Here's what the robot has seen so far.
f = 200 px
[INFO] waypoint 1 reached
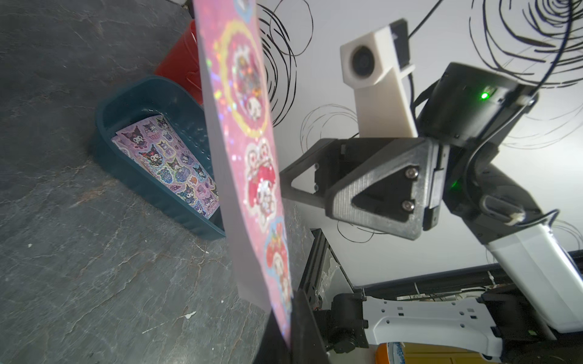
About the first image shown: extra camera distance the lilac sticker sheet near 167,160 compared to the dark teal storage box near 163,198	55 millimeters.
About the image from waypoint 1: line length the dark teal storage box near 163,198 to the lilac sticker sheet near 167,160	82 millimeters.
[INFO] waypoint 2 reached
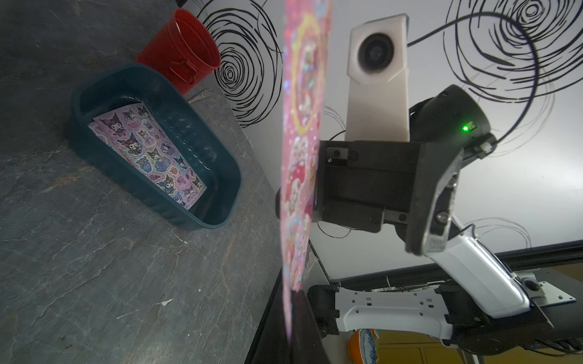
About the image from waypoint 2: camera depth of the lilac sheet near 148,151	326 millimeters.
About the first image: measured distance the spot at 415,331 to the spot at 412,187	344 millimeters.
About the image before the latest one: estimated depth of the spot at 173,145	344 millimeters.
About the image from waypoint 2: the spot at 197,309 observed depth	327 millimeters.
